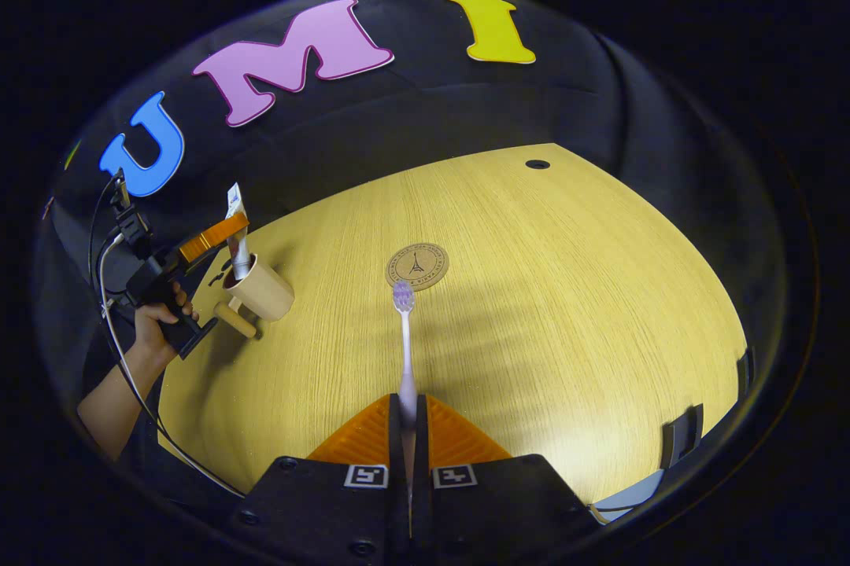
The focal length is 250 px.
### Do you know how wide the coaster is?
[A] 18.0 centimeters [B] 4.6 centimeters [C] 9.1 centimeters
C

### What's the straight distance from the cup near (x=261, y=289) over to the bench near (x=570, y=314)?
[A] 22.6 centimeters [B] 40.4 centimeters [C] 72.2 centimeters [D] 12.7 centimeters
B

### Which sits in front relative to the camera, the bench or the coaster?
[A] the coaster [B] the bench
B

